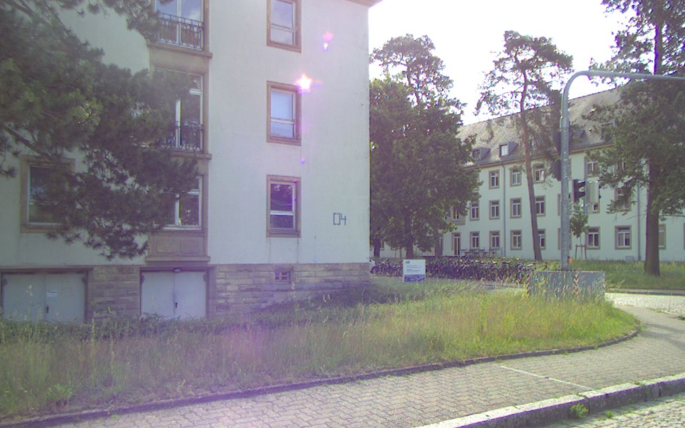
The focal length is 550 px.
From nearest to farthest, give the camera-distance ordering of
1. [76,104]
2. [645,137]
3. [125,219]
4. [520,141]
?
[76,104], [125,219], [645,137], [520,141]

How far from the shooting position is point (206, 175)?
19356 millimetres

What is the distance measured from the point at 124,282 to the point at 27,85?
36.3ft

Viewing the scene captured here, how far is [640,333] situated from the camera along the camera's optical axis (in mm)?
10449

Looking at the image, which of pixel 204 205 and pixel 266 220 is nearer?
pixel 204 205

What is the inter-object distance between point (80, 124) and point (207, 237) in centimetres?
1172

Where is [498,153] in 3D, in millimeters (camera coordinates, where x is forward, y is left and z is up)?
(67658, -18121, 6712)

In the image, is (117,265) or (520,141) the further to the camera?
(520,141)

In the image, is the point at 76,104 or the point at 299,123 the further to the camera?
the point at 299,123

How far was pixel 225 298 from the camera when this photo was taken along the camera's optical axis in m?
19.5

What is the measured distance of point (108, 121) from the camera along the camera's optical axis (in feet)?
29.3

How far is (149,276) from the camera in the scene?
18323mm

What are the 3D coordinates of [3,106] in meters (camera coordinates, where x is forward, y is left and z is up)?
(6.98, 4.51, 1.38)

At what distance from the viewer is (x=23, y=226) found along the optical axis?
15.7 m

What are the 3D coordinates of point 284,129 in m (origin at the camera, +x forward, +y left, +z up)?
(24.99, 2.66, 3.68)

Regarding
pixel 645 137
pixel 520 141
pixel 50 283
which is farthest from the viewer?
pixel 520 141

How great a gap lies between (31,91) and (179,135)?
11.4 m

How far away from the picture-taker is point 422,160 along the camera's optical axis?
35442 millimetres

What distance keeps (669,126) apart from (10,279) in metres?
28.0

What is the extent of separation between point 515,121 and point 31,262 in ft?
156

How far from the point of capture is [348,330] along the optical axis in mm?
8298

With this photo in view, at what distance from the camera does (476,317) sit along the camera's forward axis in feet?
27.7

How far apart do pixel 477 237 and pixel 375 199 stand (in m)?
38.2
